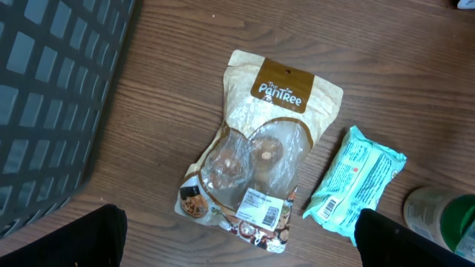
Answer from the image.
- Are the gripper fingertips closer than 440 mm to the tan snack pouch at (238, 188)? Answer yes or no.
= Yes.
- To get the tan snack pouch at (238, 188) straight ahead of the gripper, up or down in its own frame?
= Down.
